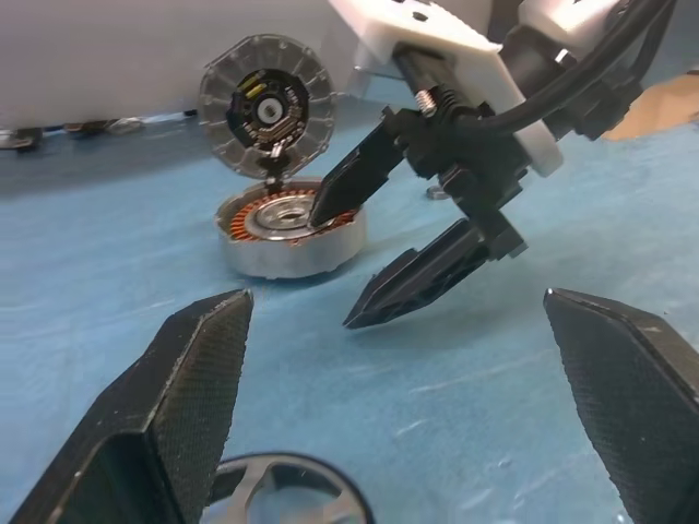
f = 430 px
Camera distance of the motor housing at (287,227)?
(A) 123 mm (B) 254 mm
(B) 254 mm
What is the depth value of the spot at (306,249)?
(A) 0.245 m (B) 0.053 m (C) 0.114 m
(A) 0.245 m
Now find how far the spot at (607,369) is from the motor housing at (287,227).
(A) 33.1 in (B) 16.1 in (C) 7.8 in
(C) 7.8 in
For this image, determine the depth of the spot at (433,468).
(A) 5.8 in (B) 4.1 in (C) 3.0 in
(A) 5.8 in
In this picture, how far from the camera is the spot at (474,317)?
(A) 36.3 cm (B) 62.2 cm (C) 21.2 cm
(C) 21.2 cm
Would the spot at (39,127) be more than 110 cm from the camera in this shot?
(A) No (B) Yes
(A) No
